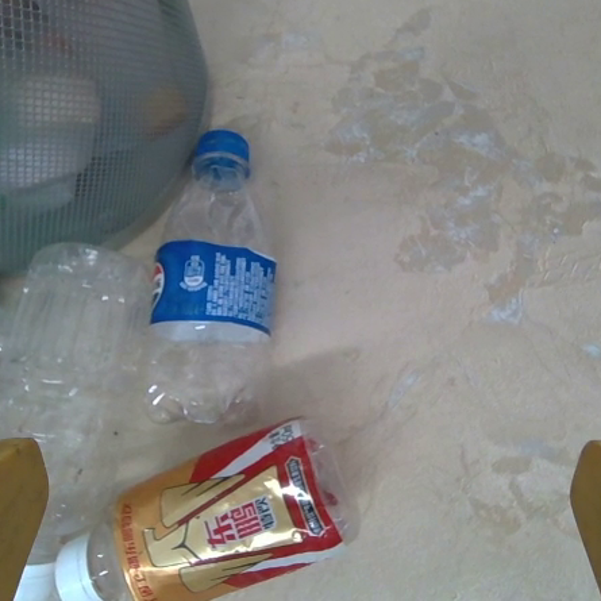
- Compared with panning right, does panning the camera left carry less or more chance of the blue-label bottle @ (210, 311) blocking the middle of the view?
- More.
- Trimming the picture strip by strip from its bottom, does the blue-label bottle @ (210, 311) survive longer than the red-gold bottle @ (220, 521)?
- Yes.
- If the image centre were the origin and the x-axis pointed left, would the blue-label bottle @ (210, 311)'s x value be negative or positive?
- Positive.
